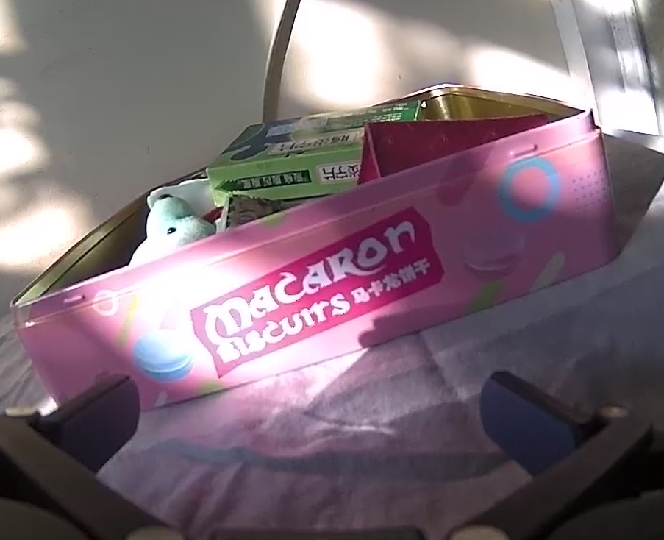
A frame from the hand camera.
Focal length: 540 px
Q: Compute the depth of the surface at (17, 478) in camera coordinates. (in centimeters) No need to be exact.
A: 7 cm
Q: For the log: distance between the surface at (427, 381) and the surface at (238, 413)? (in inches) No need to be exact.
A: 3 in
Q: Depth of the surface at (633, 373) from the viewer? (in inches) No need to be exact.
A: 7 in
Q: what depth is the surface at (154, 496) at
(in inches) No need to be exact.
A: 8 in
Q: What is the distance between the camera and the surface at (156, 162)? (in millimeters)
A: 539 mm
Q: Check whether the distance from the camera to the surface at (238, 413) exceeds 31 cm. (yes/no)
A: no
